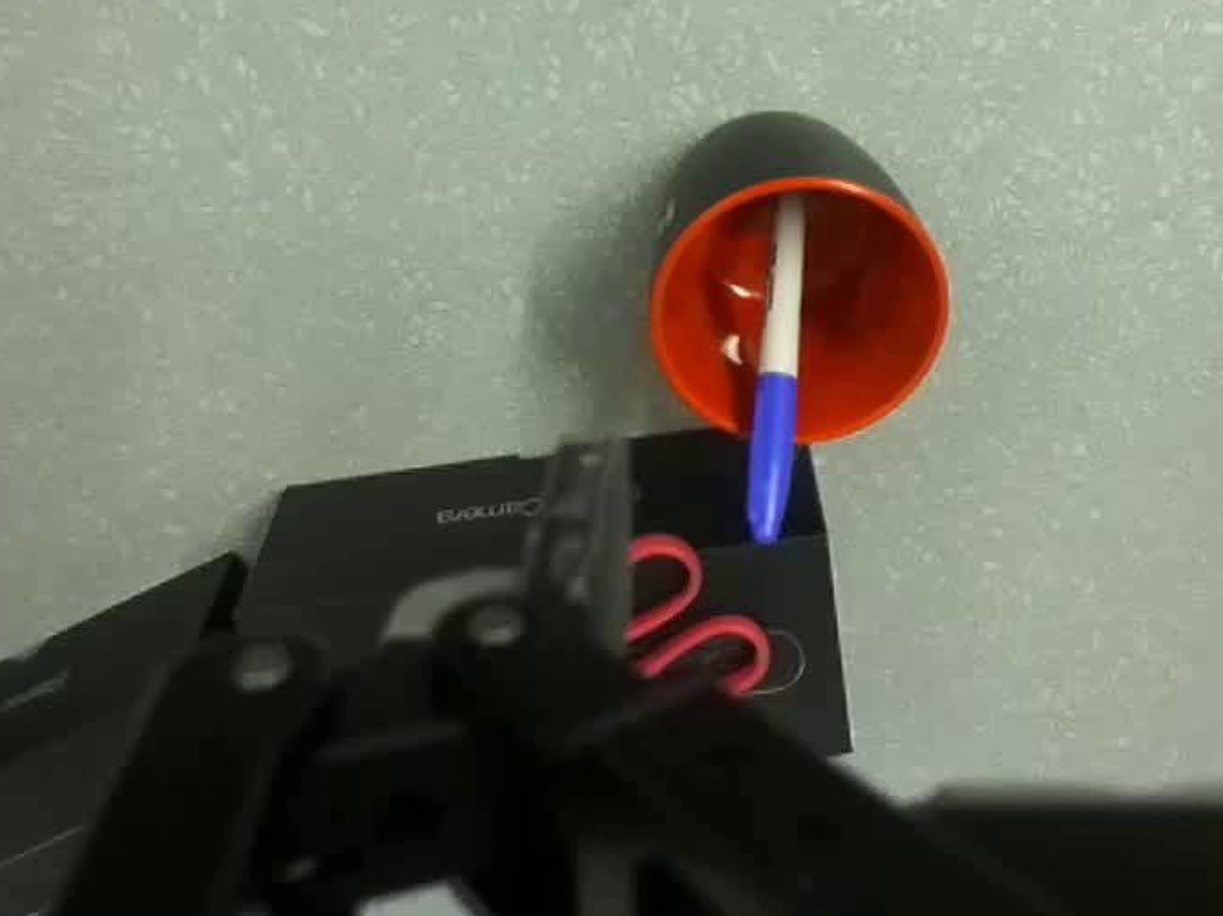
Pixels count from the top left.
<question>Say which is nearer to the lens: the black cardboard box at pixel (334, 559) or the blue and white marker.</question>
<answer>The blue and white marker.</answer>
